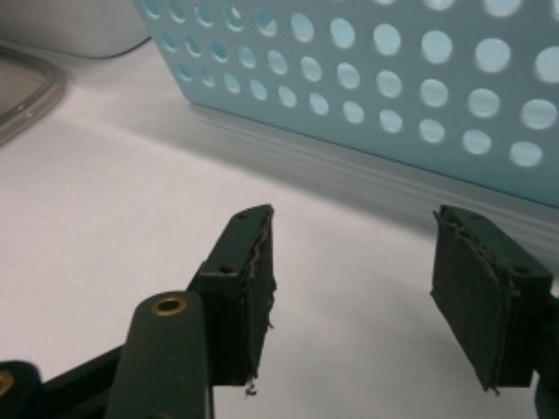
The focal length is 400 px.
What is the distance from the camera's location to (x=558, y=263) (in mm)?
114

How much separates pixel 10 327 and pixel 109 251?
40mm

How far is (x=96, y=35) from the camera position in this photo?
0.255m

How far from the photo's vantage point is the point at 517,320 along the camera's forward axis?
63 mm

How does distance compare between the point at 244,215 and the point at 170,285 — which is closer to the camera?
the point at 244,215

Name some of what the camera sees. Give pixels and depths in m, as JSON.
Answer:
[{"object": "blue basket", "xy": [484, 80], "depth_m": 0.105}]

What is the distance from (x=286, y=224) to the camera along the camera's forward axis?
5.89 inches

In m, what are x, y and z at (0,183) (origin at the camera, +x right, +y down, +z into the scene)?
(-0.134, -0.013, 0.207)

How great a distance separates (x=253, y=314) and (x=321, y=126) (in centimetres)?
10.4

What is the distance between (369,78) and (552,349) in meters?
0.097

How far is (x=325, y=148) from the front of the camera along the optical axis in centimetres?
16.9

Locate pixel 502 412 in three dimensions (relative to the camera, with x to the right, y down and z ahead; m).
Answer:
(0.056, 0.051, 0.095)

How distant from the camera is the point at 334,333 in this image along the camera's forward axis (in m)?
0.119

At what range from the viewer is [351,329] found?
118mm

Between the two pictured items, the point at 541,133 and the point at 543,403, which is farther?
the point at 541,133

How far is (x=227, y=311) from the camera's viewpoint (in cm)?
7.2

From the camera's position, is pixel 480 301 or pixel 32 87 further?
pixel 32 87
